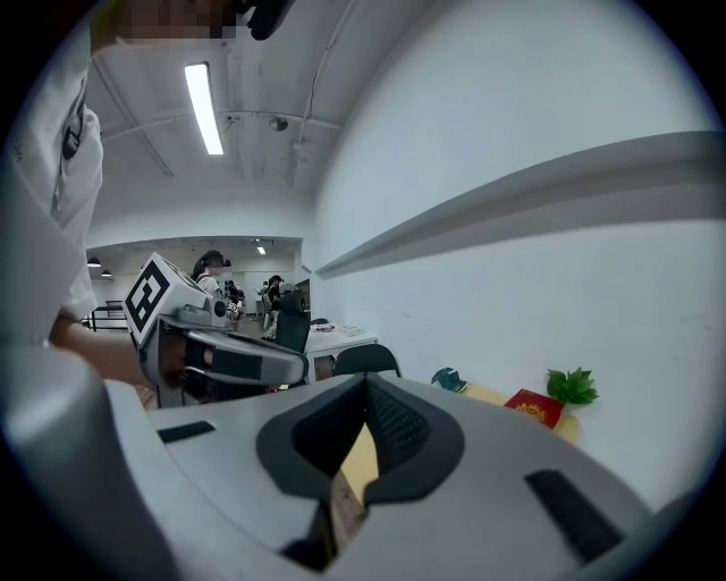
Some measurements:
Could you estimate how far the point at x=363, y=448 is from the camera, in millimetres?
384 millimetres
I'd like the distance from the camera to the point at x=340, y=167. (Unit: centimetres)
169.0 centimetres
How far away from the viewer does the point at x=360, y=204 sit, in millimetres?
1264 millimetres
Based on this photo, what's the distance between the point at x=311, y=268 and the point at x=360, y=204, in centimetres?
225.4 centimetres
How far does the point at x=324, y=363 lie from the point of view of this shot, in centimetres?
123.4 centimetres
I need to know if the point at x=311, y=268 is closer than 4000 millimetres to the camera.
Yes
